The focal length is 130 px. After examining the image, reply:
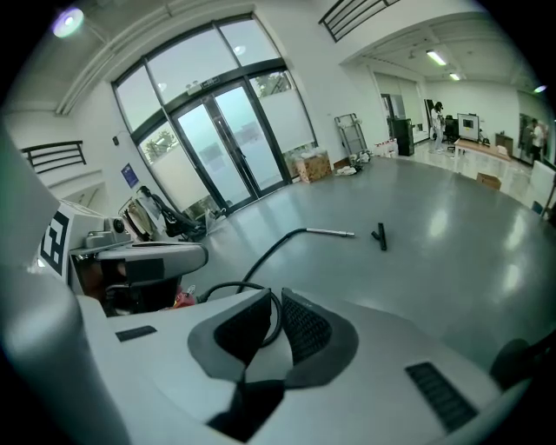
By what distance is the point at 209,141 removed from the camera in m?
2.07

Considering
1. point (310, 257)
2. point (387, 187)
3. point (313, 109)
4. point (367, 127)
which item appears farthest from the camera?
point (367, 127)

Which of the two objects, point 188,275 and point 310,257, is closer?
point 310,257

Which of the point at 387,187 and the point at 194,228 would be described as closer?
the point at 387,187

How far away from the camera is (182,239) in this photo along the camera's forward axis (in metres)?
2.28

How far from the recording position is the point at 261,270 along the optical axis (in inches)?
46.61

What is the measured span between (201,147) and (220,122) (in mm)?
597

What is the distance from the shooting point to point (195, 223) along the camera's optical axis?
97.95 inches

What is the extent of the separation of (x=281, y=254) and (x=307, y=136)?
8.646 feet

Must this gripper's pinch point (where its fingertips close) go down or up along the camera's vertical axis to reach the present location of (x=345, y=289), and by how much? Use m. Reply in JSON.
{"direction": "down", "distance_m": 0.374}

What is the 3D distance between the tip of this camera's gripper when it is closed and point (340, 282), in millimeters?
901

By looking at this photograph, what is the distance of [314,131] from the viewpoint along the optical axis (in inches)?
96.16

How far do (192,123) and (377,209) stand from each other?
3225mm

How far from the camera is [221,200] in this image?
8.615 feet

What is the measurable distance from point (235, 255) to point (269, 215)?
0.79 m

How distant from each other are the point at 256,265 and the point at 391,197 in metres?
1.70

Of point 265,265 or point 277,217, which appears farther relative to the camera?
point 277,217

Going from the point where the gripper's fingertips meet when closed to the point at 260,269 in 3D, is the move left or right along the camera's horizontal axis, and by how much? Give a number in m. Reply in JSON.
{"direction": "left", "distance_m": 0.164}

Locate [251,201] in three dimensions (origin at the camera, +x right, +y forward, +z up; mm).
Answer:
(-587, 2809, 528)

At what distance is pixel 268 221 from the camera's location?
1895 millimetres

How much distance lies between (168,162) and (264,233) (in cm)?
240.4

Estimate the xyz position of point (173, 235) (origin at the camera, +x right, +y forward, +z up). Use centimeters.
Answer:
(-192.1, 202.3, -19.5)

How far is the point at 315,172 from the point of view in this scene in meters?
2.46

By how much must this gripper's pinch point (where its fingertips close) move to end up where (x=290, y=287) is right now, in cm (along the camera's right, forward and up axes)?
(10.0, 83.4, -41.9)

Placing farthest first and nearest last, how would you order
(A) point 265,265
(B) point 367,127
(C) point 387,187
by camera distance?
1. (B) point 367,127
2. (C) point 387,187
3. (A) point 265,265

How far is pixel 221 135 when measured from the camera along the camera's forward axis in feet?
6.82

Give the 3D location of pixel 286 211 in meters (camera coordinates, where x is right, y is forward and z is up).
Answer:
(0.117, 1.914, 0.201)
